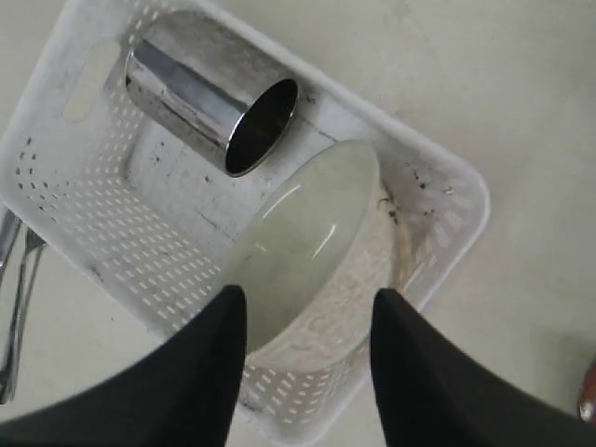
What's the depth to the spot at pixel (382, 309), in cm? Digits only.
10.6

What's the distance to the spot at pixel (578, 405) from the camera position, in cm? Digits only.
24.2

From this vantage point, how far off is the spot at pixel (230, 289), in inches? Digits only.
4.4

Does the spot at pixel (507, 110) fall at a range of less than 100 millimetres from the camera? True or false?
False

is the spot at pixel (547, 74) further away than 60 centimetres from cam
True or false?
False

